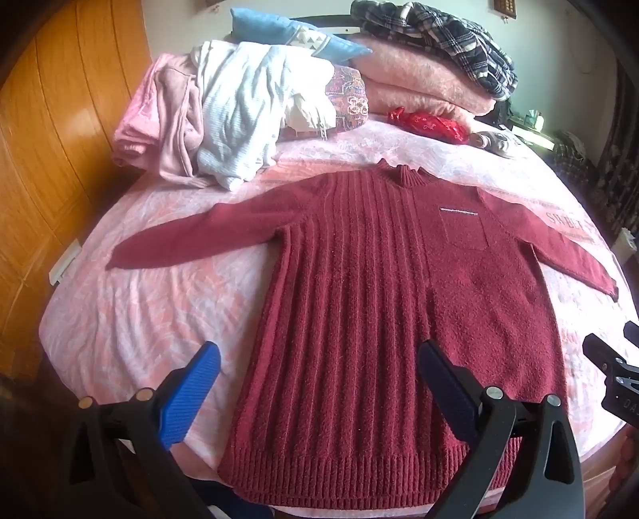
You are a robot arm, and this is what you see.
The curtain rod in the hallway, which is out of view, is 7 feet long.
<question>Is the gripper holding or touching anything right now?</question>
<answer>No, the grippers don't appear to be holding anything.</answer>
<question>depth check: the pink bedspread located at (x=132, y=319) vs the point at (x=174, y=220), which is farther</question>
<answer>the point at (x=174, y=220)</answer>
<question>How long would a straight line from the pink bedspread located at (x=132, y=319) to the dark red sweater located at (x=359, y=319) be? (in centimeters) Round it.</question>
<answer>about 36 cm</answer>
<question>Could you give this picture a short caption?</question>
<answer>Red sweater laid out on a bed</answer>
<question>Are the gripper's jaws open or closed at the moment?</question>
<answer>They look open</answer>
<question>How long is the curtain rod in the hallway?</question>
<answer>7 feet</answer>
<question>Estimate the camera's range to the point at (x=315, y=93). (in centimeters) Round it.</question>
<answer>about 48 cm</answer>
